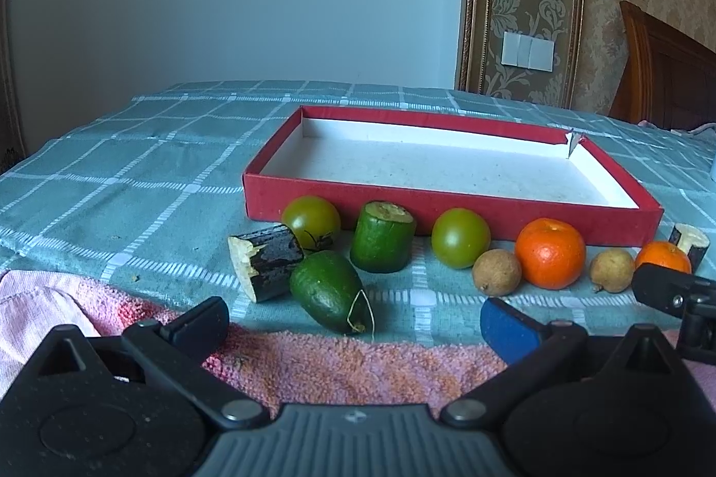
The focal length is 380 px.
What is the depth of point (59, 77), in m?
0.744
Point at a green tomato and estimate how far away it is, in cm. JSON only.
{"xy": [311, 216], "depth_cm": 21.0}
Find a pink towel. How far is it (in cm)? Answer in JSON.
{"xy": [341, 365], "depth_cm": 13.2}
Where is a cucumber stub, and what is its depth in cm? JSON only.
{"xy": [383, 236], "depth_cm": 20.2}
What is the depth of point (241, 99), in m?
0.561
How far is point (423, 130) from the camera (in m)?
0.390
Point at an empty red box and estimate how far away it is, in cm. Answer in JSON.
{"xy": [435, 160], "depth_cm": 35.3}
